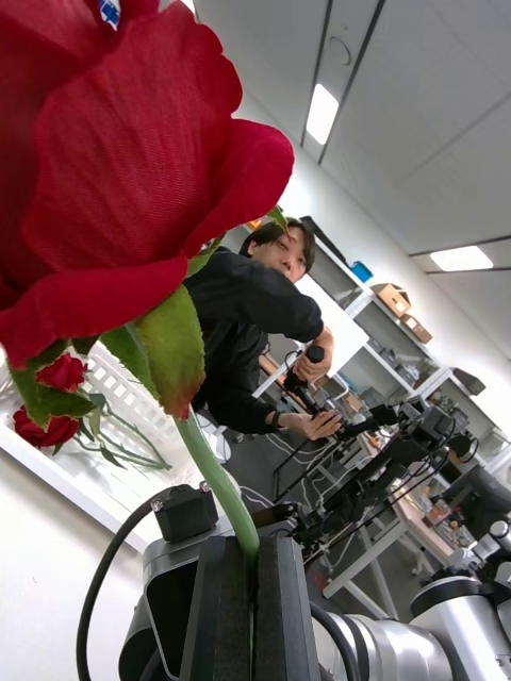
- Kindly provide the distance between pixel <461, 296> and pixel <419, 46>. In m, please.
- approx 3.18 m
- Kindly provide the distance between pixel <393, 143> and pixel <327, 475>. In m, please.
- approx 3.26 m
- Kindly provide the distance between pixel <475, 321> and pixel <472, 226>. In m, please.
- approx 1.95 m
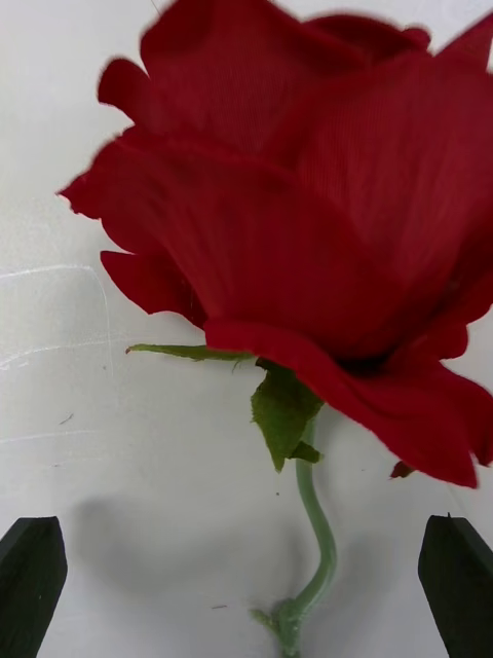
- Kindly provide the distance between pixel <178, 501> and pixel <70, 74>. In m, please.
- approx 0.13 m
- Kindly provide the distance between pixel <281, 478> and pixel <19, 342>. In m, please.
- approx 0.09 m
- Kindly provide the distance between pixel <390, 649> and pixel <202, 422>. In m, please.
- approx 0.09 m
